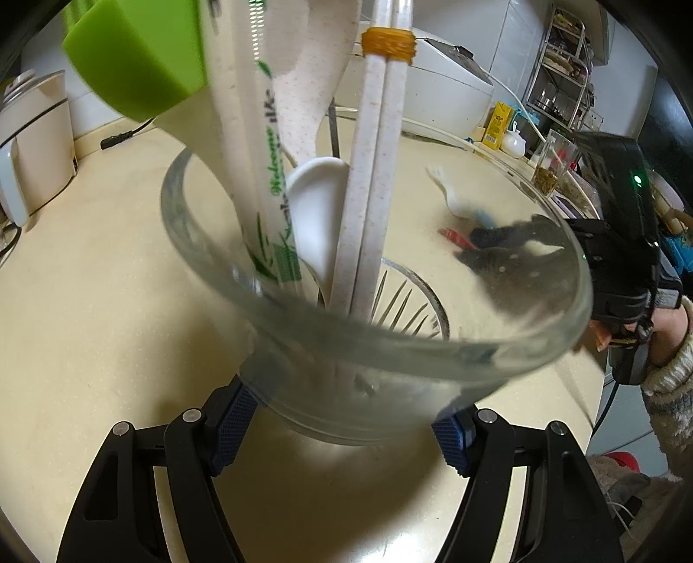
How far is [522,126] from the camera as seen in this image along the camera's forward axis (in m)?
0.522

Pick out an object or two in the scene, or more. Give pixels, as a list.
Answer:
- glass (373, 311)

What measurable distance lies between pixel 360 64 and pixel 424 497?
535mm

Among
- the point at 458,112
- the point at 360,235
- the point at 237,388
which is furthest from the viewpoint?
the point at 458,112

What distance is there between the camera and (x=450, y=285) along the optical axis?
0.172 meters

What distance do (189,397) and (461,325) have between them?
163mm

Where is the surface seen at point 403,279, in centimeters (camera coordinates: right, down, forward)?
(4.3, -0.8, 17.4)

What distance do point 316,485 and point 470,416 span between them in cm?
7.1

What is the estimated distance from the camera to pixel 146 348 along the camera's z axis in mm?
118

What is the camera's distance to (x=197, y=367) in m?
0.119

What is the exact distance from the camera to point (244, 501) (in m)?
0.083

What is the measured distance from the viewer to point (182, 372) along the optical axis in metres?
0.116

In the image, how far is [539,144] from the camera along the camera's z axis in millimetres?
529

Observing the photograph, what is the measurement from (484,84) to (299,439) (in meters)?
0.519

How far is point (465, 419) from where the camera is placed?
2.89 inches

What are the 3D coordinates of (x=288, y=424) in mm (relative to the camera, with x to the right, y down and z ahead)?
(-22, 60, 108)

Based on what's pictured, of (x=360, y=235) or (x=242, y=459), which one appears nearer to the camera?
(x=360, y=235)

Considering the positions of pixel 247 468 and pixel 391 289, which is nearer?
pixel 247 468
